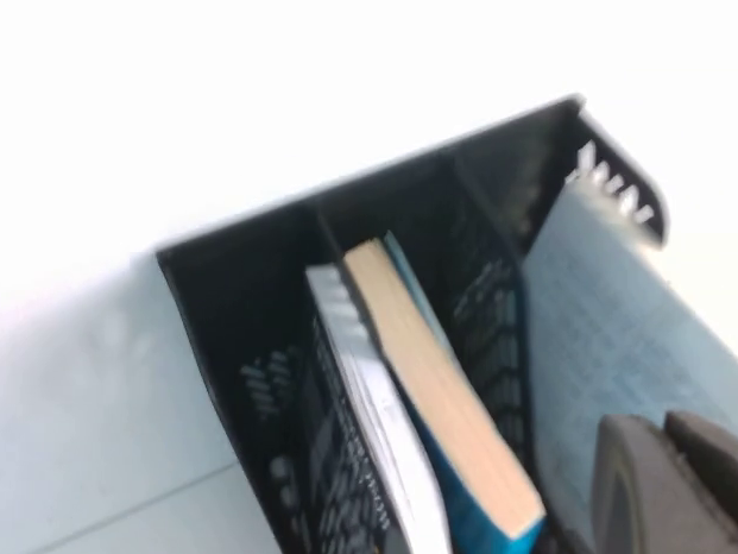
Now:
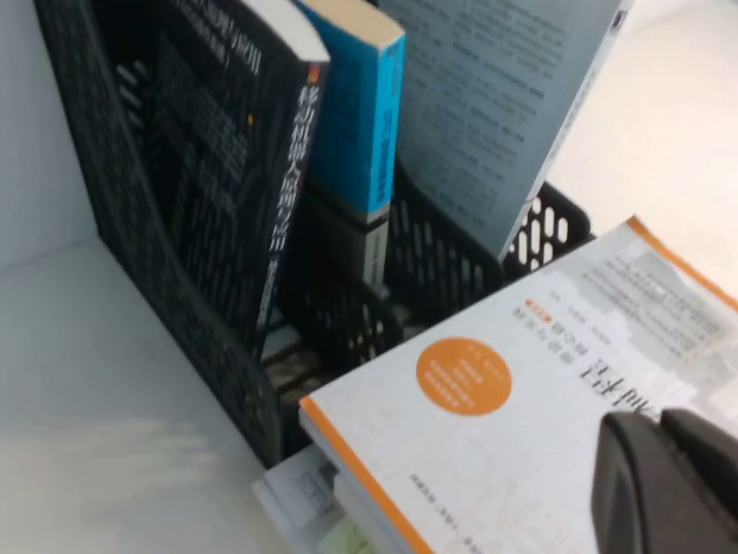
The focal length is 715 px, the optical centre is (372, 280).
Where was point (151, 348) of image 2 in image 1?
out of view
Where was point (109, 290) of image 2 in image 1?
[252, 515]
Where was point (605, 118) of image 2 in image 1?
out of view
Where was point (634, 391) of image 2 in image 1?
out of view
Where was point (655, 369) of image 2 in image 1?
out of view
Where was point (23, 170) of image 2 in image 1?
[182, 427]
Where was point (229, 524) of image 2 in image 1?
out of view
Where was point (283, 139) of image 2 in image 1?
out of view
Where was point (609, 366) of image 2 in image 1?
out of view
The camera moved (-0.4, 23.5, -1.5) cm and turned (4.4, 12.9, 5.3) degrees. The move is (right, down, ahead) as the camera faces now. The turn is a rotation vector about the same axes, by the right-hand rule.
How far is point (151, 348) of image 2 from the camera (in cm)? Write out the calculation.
In image 1: out of view, so can't triangulate
Depth ≈ 50.7 cm
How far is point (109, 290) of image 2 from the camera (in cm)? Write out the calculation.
In image 1: (252, 515)
Lens distortion: small
Without the rotation = (252, 515) rotated by (-4.4, -12.9, -5.3) degrees = (98, 614)
Shift in y = 614 - 290 = 324 px
Pixels from centre = 614 - 280 = 334 px
Depth = (focal length * move down - pixels from centre * move ahead) / shift = (715 * 23.5 - 334 * (-1.5)) / 324 = (16802.5 - (-501)) / 324 = 17303.5 / 324 = 53.4 cm
